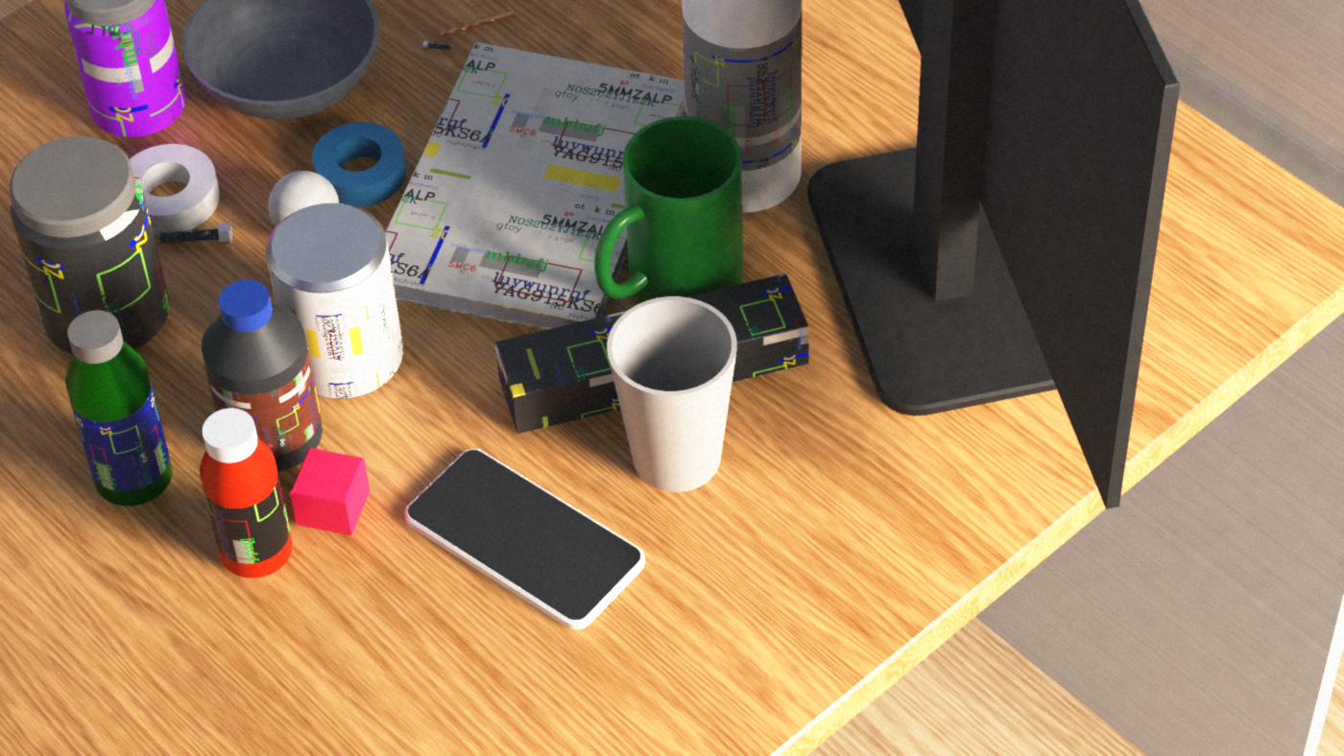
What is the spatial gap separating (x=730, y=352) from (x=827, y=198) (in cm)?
23.3

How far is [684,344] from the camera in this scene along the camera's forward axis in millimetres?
1792

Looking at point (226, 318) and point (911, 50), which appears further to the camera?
point (911, 50)

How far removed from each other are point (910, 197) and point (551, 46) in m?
0.291

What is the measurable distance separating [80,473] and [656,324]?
37.3 cm

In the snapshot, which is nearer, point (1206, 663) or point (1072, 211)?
point (1072, 211)

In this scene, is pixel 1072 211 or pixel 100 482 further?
pixel 100 482

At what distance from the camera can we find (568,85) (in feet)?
6.618

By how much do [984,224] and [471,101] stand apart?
0.361 metres

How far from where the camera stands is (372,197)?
1.966 meters

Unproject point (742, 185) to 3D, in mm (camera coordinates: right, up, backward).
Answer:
(46, 126, -1938)

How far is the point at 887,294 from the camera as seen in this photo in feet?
6.217

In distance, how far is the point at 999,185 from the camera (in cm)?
177.4

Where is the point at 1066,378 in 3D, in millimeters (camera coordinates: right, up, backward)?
(228, 0, -1707)

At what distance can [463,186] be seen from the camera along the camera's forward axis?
6.428ft

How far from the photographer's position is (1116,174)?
1.526m

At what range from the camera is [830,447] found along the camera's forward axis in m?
1.829

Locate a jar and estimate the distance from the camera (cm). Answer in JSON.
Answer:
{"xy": [87, 239], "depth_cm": 180.5}
